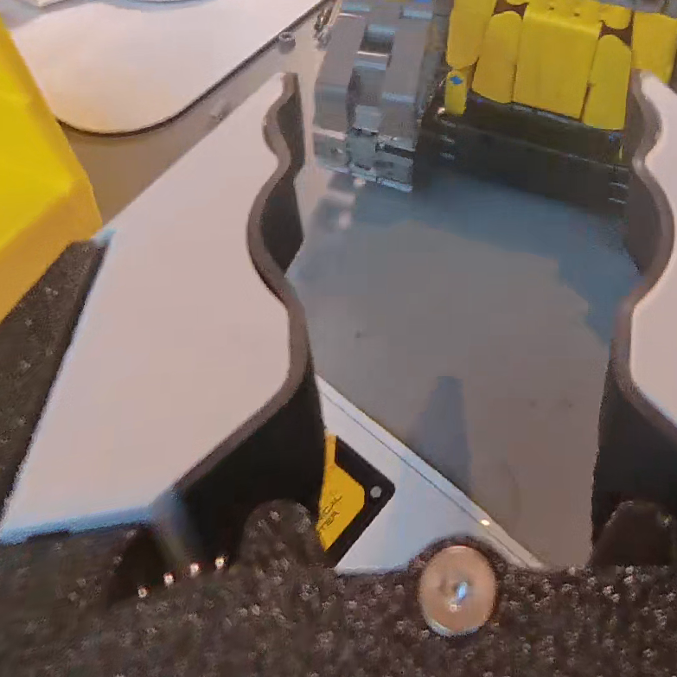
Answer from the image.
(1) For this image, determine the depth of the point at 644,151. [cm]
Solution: 10.5 centimeters
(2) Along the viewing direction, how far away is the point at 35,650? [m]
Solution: 0.066 meters
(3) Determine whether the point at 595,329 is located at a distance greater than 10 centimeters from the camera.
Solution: yes
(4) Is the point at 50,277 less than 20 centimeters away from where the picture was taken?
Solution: yes
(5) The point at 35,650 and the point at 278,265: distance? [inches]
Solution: 2.0 inches
